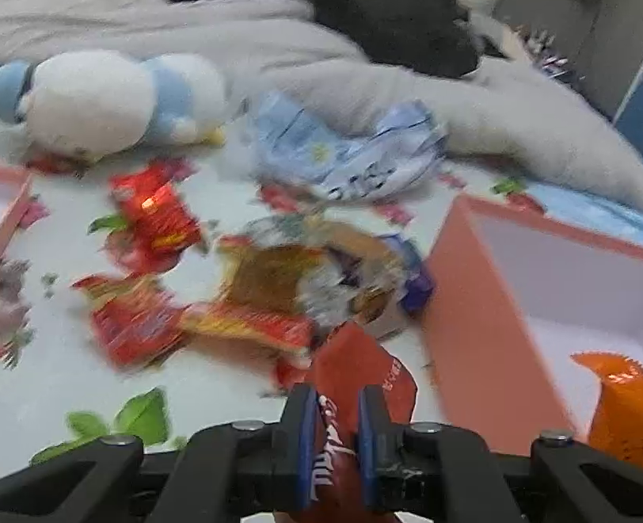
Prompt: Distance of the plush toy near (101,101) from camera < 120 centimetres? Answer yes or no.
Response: Yes

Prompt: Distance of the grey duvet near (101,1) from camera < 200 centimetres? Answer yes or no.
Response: Yes

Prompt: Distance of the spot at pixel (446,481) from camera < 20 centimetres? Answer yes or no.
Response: Yes

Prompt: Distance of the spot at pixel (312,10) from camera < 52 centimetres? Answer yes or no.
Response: No

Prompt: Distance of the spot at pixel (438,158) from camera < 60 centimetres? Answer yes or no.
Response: No

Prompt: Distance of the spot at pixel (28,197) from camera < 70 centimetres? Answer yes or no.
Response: Yes

